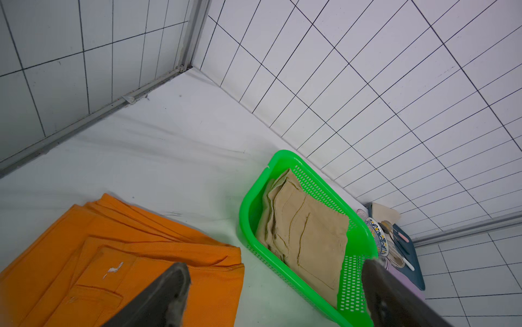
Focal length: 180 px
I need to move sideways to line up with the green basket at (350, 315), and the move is 3 centimetres to the right.
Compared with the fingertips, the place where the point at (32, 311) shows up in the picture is lower.
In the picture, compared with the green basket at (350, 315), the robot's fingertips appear higher.
